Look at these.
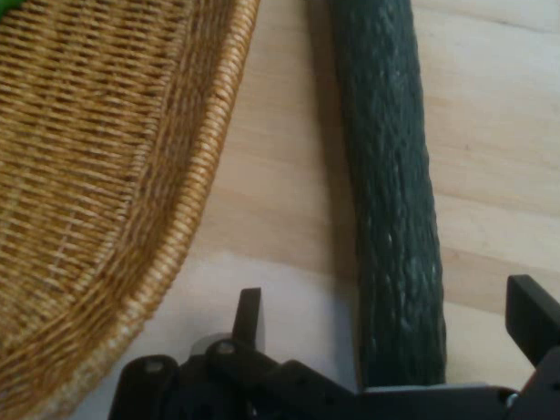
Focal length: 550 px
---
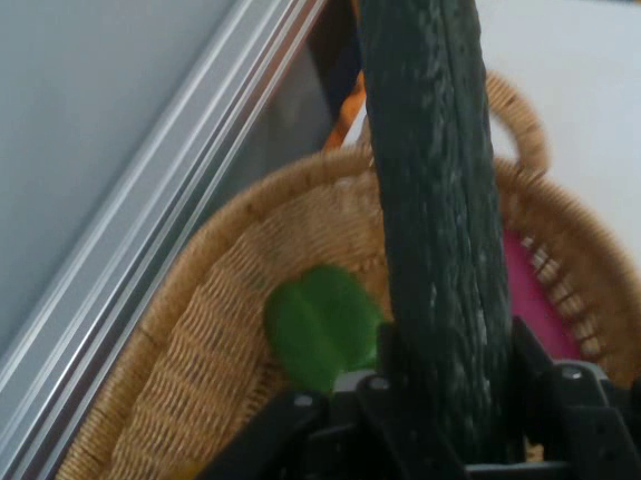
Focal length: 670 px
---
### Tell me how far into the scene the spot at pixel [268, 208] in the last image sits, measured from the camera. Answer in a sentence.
The spot at pixel [268, 208] in the last image appears at a camera distance of 15.9 inches.

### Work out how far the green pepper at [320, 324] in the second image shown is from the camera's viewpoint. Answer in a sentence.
The green pepper at [320, 324] in the second image shown lies at roughly 15.4 inches from the camera.

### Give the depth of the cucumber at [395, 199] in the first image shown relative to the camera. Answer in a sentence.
The cucumber at [395, 199] in the first image shown appears at a camera distance of 8.6 inches.

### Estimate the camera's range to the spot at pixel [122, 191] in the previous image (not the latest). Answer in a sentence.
Along the camera's viewing axis, the spot at pixel [122, 191] in the previous image (not the latest) is 9.9 inches out.

